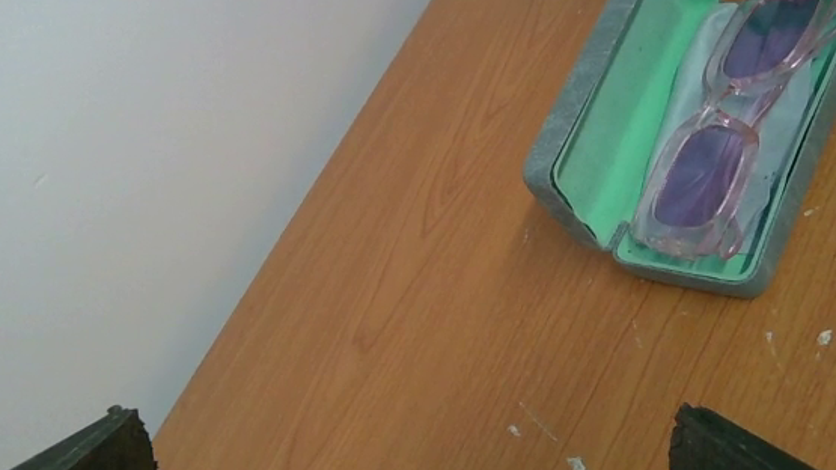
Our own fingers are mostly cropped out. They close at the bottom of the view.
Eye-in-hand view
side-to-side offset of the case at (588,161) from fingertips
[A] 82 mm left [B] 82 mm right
[B]
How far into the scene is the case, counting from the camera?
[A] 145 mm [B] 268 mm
[B]
